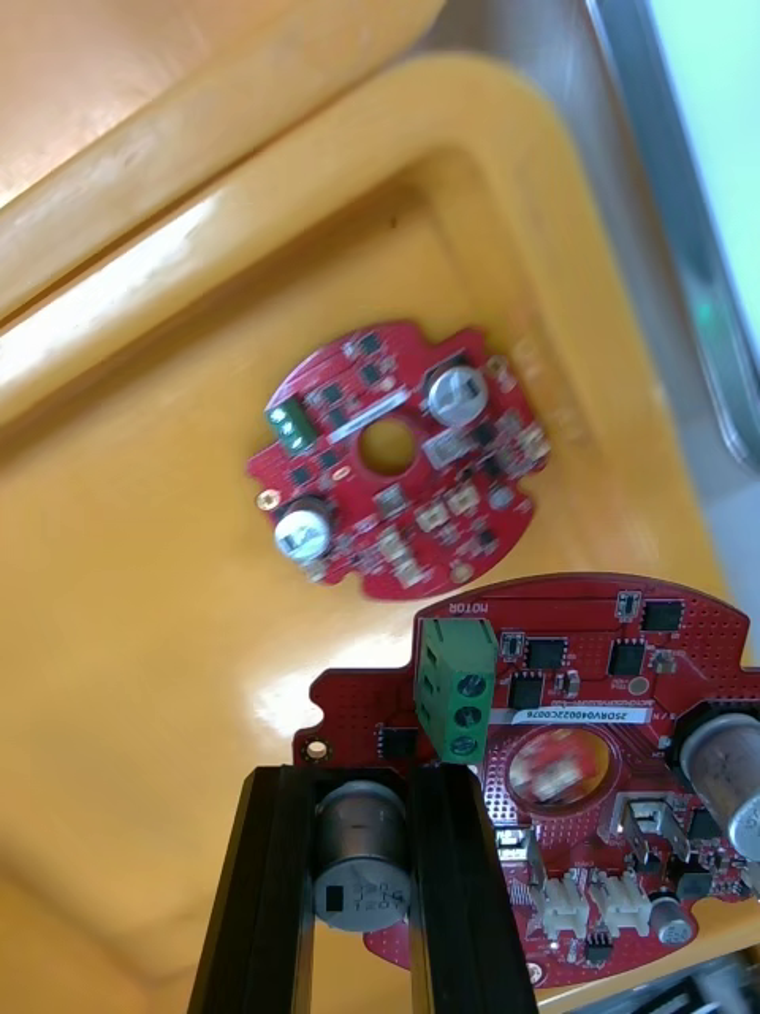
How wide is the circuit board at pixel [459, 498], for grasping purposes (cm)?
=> Roughly 8.6 cm
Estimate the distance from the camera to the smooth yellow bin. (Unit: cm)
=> Roughly 23.1 cm
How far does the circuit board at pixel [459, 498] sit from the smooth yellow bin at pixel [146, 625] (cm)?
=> Roughly 12.5 cm
